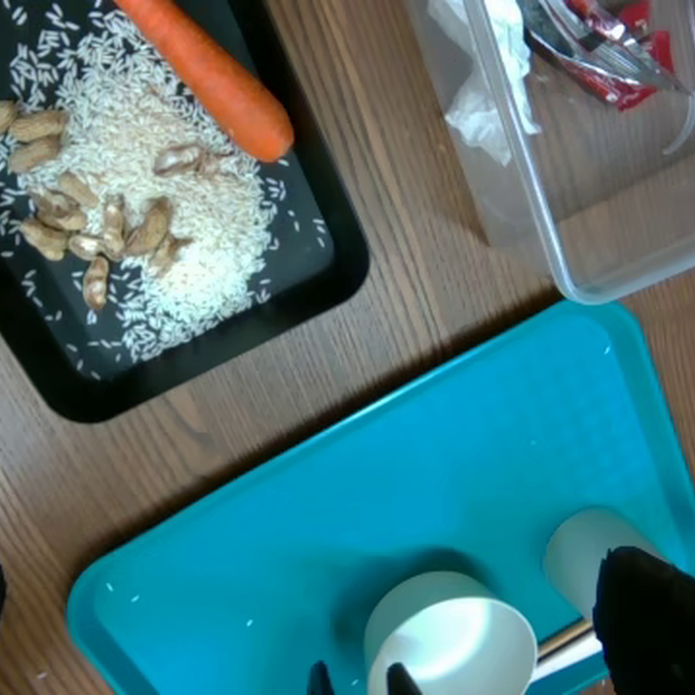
Is the black tray at x=91, y=383 leftwards compared to the claw?
(A) Yes
(B) No
-> (A)
How far is the black tray at x=91, y=383 beyond where the jaws currently end, along the gripper axis?
(A) 500 millimeters
(B) 57 millimeters
(C) 243 millimeters
(D) 118 millimeters
-> (C)
How far does the arm still need to advance before the fingertips are even with the carrot at x=246, y=109?
(A) 119 millimeters
(B) 25 millimeters
(C) 260 millimeters
(D) 55 millimeters
-> (C)
To aim at the carrot at x=246, y=109, where should the TCP go, across and up or down?
(A) 27 millimeters to the right, then 43 millimeters up
(B) 27 millimeters to the left, then 43 millimeters down
(C) 27 millimeters to the right, then 43 millimeters down
(D) 27 millimeters to the left, then 43 millimeters up
-> (D)
